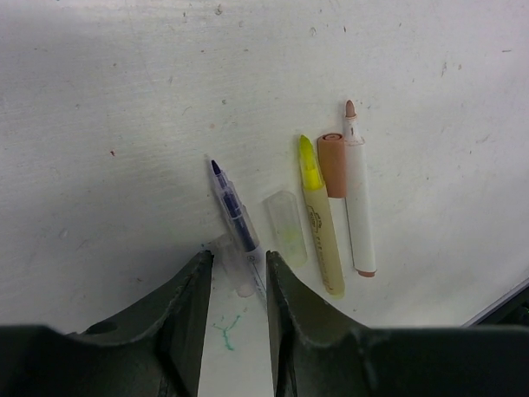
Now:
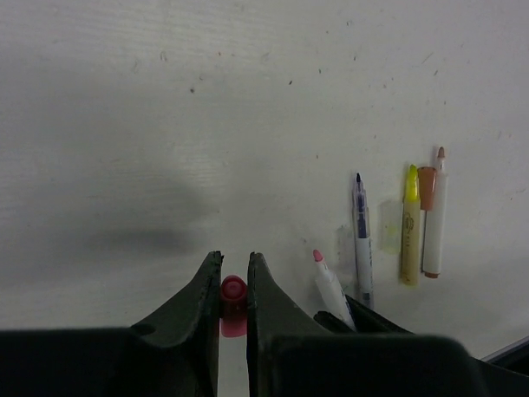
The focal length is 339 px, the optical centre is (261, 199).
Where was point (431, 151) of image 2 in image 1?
[334, 109]
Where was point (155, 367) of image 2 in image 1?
on the gripper
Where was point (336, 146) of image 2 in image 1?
[148, 128]
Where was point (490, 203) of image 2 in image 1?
[439, 164]
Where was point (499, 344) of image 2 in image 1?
[469, 314]
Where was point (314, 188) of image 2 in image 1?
[128, 202]
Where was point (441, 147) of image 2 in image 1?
[349, 101]
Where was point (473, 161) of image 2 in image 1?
[407, 114]
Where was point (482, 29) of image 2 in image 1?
out of view
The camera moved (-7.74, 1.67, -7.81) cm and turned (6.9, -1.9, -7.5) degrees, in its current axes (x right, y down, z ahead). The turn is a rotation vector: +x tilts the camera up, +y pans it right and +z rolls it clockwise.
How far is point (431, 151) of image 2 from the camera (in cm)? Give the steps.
Match in image 1: (334, 109)
Lens distortion: small
With the camera's turn undone = (334, 109) rotated by (-6.9, 1.9, 7.5) degrees = (352, 162)
Parallax in x = 352 - 431 = -79 px
Pixels from centre = 352 - 261 = 91 px
Depth = (focal length × move right - pixels from centre × move ahead) / parallax = (339 × (-7.74) - 91 × (-7.81)) / (-79) = (-2623.86 - (-710.71)) / (-79) = -1913.15 / (-79) = 24.2 cm
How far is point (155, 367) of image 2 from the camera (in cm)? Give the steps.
Match in image 1: it moves with the camera, so can't triangulate
Depth ≈ 4.6 cm
